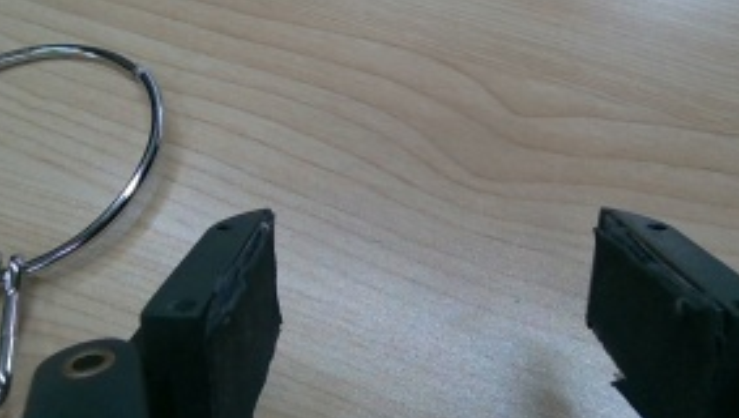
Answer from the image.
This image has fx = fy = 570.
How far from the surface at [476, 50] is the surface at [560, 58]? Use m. 0.026
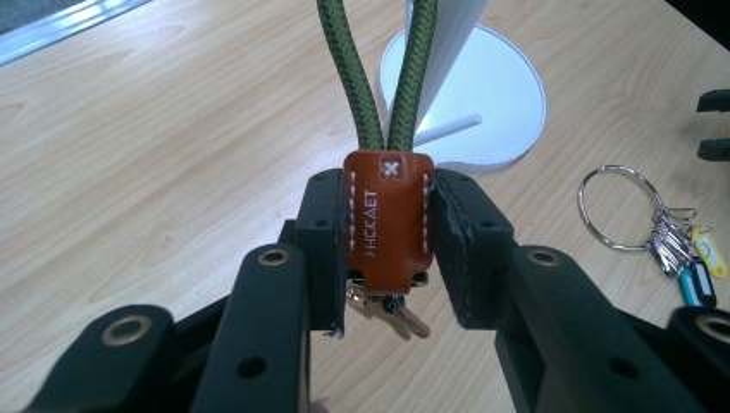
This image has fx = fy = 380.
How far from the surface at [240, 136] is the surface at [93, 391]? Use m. 0.288
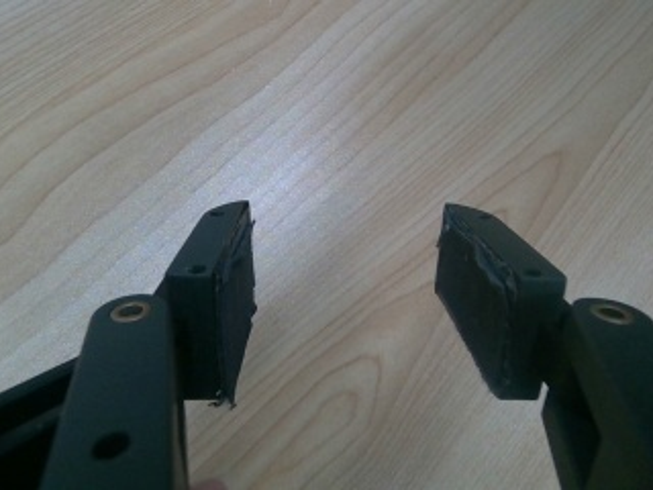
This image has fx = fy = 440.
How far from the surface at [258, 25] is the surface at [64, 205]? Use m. 0.103
